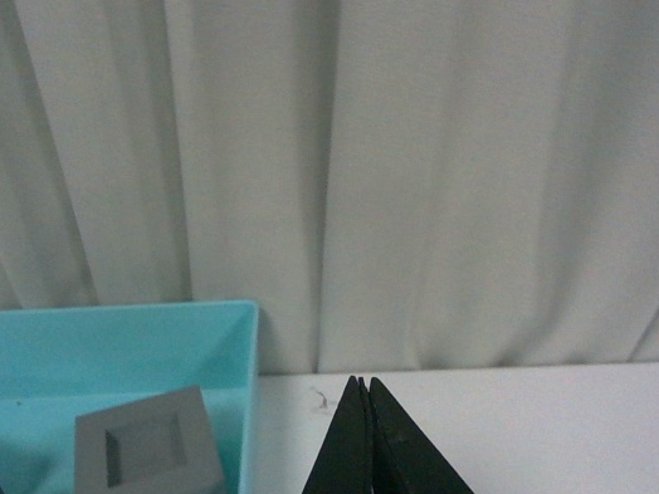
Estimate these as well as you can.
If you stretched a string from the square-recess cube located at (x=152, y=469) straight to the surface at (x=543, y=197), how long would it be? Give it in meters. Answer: 0.358 meters
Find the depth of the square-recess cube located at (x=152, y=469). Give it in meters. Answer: 0.312 meters
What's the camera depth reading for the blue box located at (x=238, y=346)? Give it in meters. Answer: 0.448 meters
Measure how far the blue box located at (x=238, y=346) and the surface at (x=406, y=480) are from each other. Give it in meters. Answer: 0.394 meters
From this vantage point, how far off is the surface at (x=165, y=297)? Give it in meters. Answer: 0.434 meters
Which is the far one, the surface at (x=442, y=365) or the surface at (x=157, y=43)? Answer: the surface at (x=442, y=365)
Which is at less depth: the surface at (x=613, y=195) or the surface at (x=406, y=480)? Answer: the surface at (x=406, y=480)
